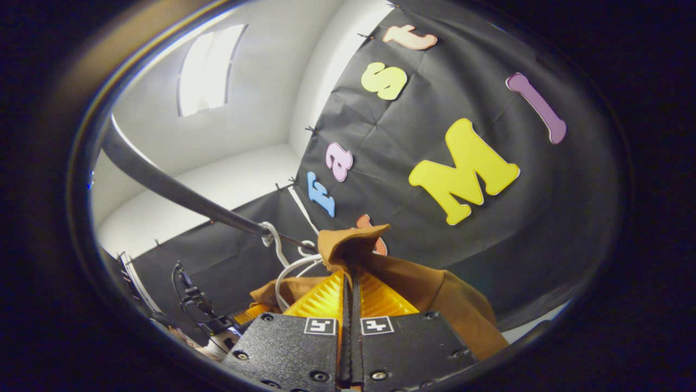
Operator: I'm trying to figure out if the surface at 456,144 or the surface at 244,105 is closer to the camera. Which?
Robot: surface at 456,144
Operator: From the camera, how far is the surface at 369,145? Give it in millimetres. Number only.
Robot: 775
Operator: Which one's nearer, the surface at 313,126 or the surface at 377,73?
Robot: surface at 377,73
Operator: The surface at 367,179 and the surface at 489,188: which one is nearer to the camera?
Robot: surface at 489,188
